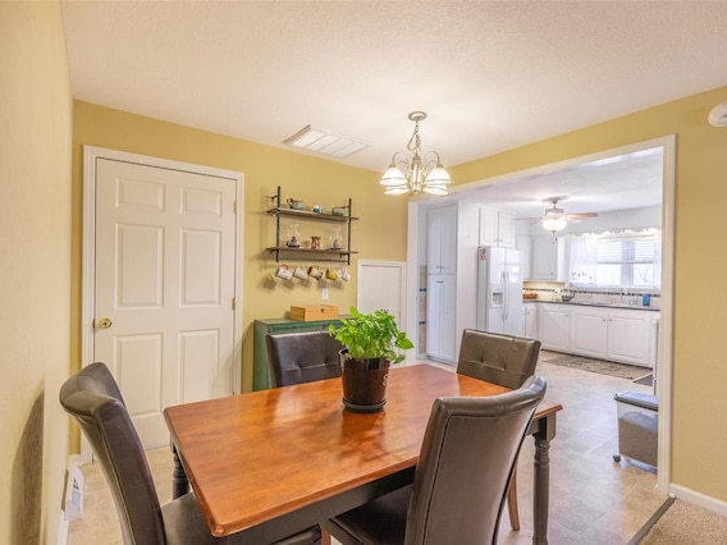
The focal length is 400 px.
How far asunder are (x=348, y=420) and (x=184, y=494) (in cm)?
73

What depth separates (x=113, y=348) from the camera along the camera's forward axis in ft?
8.96

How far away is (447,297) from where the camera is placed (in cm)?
540

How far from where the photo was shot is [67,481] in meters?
2.22

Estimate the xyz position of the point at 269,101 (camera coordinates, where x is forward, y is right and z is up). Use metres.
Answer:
(2.54, -0.60, 1.09)

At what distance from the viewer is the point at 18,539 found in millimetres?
987

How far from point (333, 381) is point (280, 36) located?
1653mm

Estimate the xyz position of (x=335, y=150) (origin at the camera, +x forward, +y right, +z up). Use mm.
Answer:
(3365, -231, 1038)

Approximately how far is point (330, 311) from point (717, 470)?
2.65 metres

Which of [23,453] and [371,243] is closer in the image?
[23,453]

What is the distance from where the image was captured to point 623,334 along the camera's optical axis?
5360mm

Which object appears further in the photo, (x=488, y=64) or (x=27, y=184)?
(x=488, y=64)

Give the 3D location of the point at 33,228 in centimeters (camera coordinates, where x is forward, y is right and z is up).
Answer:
(123, -100, 13)

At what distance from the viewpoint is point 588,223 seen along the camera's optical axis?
20.8 feet

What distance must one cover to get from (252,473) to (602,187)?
476 centimetres

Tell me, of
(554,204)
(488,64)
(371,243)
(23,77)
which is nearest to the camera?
(23,77)

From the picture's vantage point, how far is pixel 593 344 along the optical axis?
571 centimetres

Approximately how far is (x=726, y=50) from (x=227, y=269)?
327 centimetres

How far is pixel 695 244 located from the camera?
7.32 feet

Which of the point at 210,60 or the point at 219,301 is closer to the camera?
the point at 210,60

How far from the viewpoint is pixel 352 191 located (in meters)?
3.89

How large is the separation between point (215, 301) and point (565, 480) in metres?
2.72

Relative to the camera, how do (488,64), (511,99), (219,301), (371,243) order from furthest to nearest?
(371,243)
(219,301)
(511,99)
(488,64)
